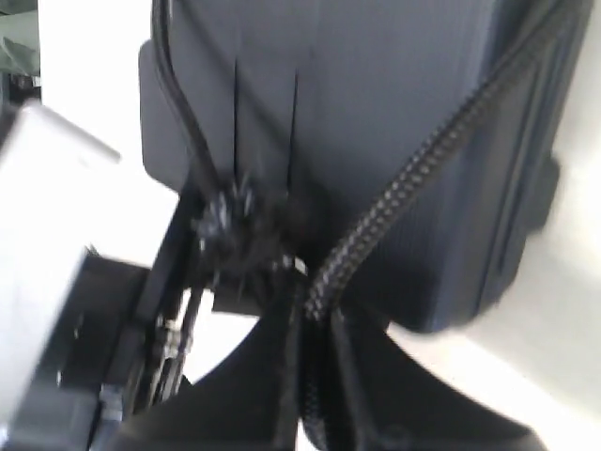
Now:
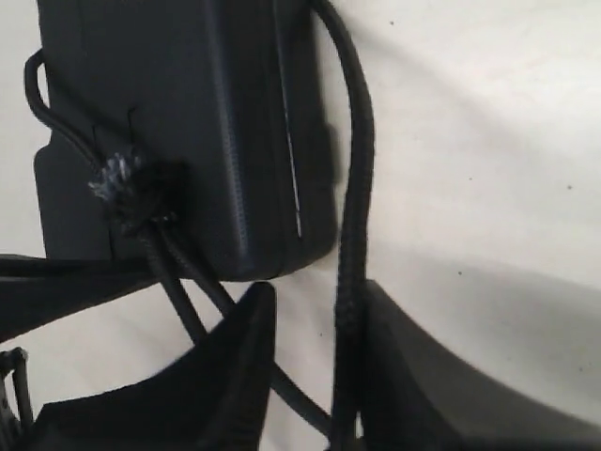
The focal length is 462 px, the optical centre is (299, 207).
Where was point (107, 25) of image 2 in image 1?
out of view
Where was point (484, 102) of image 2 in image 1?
out of view
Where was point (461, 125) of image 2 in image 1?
out of view
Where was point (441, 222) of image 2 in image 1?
out of view
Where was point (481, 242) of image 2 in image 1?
out of view
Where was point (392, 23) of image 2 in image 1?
out of view
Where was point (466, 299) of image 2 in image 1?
out of view
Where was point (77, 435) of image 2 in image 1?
on the gripper
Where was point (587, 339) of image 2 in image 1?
out of view
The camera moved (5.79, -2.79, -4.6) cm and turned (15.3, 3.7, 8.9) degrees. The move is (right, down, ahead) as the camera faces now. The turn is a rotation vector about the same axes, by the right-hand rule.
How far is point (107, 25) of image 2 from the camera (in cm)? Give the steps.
In image 1: out of view, so can't triangulate
Estimated depth ≈ 22.4 cm
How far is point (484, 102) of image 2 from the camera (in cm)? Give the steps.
In image 1: out of view, so can't triangulate
Estimated depth ≈ 16.5 cm
